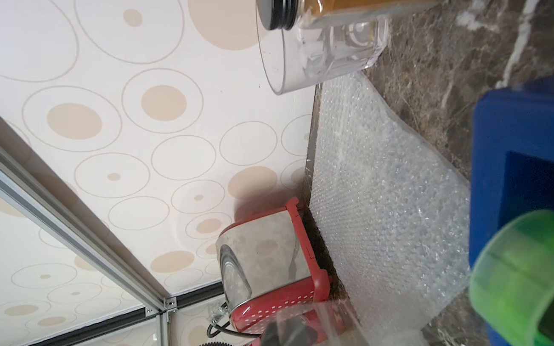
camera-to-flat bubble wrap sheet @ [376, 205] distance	30.3 cm.
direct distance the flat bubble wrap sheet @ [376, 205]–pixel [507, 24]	19.4 cm.
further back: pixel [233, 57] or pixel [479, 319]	Pixel [233, 57].
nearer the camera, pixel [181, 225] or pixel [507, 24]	Pixel [507, 24].
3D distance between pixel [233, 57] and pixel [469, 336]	36.8 cm.
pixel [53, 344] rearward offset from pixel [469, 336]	61.8 cm.
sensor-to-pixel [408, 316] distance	28.7 cm.
